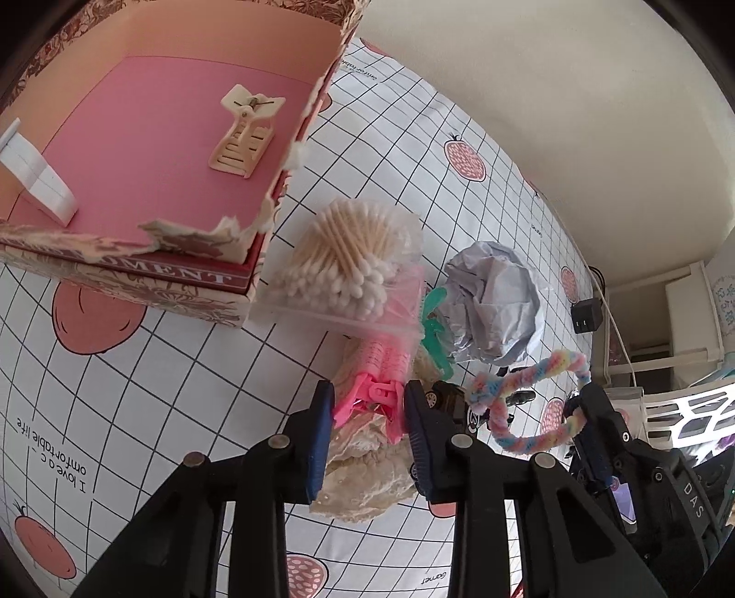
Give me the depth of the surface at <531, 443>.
approx. 4.4 in
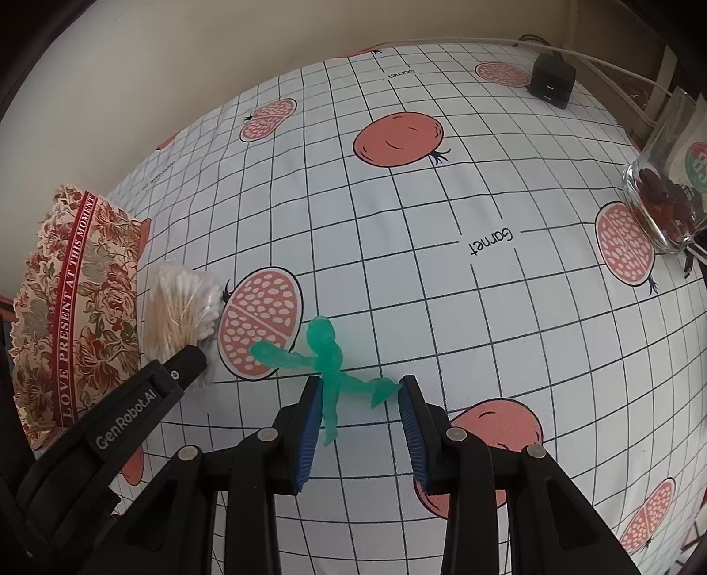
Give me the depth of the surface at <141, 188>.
approx. 10.3 in
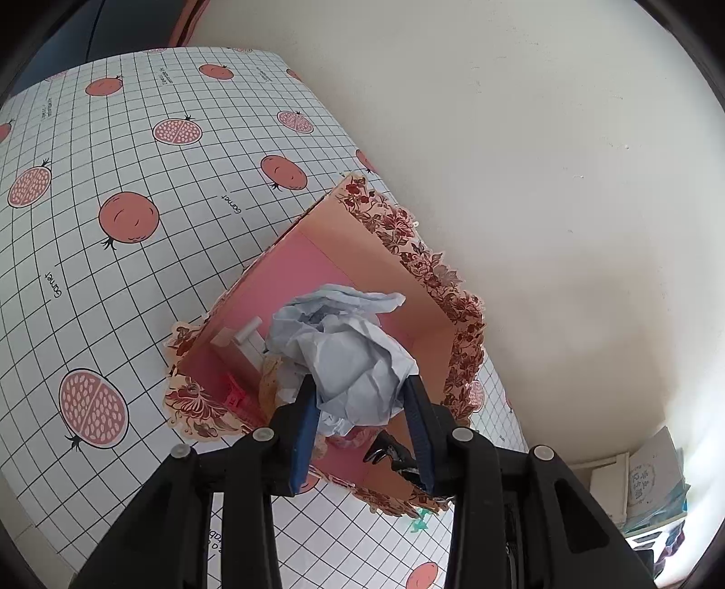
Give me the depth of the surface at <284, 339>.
approx. 4.9 in
